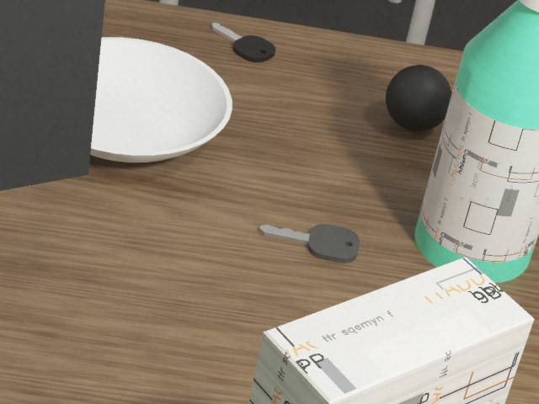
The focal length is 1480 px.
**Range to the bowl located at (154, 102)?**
approx. 869 millimeters

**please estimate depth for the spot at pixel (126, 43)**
approx. 881 millimeters

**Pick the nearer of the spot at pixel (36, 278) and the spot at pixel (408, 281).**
the spot at pixel (408, 281)

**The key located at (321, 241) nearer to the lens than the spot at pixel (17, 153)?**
no

